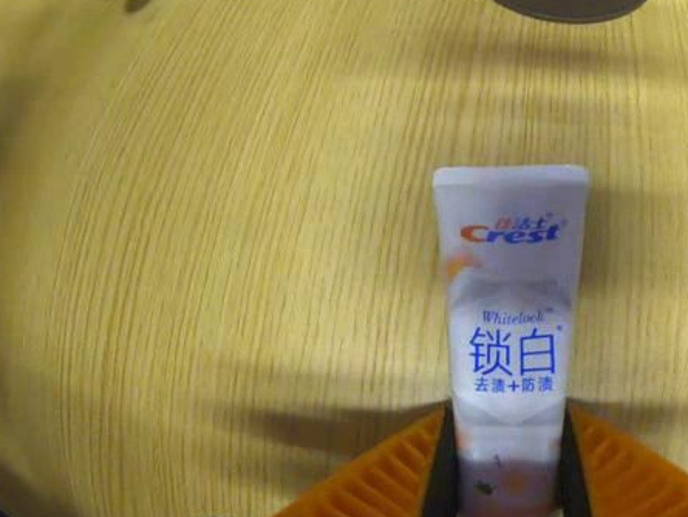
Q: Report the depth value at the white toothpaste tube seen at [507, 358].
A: Looking through the camera, the white toothpaste tube seen at [507, 358] is about 11 cm away.
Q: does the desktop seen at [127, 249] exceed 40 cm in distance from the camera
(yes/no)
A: No
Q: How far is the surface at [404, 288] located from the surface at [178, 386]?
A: Between the surface at [404, 288] and the surface at [178, 386], the distance is 9 cm.
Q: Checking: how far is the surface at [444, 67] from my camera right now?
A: In this image, the depth of the surface at [444, 67] is roughly 16 cm.
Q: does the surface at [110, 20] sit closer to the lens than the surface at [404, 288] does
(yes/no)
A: No
